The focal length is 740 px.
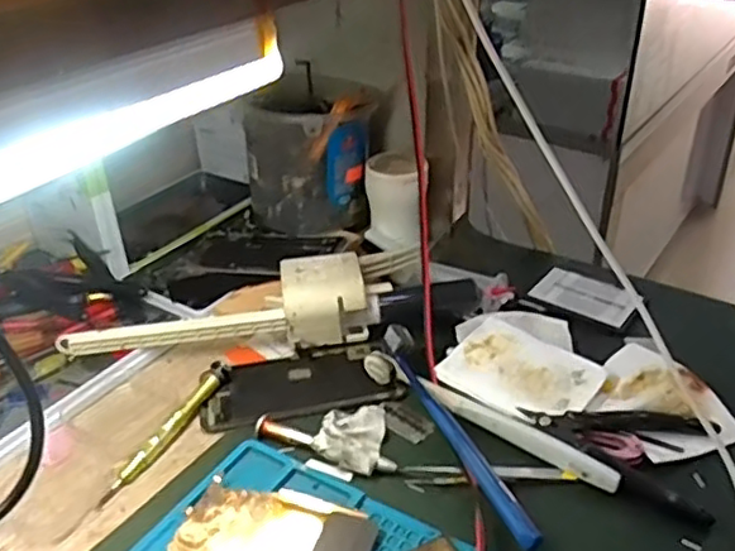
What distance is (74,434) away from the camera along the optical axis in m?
0.481

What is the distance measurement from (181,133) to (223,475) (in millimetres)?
446

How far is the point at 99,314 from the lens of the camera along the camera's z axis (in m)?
0.583

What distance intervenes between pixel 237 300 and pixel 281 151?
0.485ft

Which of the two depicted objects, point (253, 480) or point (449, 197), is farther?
point (449, 197)

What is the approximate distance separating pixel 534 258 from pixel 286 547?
36.1cm

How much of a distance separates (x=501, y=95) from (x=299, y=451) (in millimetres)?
943

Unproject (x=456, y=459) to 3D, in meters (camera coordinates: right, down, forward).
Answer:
(0.053, 0.111, 0.445)

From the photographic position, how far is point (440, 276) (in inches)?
24.17

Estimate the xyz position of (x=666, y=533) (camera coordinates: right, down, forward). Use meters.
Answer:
(0.166, 0.143, 0.406)

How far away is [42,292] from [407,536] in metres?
0.341

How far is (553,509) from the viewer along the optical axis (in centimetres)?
41.6

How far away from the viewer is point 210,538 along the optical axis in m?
0.404

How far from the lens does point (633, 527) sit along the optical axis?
0.410 meters

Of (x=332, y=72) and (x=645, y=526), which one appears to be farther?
(x=332, y=72)

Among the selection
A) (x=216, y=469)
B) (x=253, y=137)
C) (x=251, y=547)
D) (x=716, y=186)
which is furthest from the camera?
(x=716, y=186)

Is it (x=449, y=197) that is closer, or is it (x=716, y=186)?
(x=449, y=197)

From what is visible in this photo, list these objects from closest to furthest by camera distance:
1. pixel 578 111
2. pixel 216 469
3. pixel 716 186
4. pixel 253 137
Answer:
pixel 216 469
pixel 253 137
pixel 578 111
pixel 716 186

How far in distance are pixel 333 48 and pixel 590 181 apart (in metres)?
0.713

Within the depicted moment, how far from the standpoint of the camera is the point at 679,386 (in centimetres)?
47.9

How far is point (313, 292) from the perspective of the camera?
0.531m

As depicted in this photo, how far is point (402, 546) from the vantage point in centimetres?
40.4

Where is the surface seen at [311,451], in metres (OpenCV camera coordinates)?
(-0.035, 0.110, 0.460)
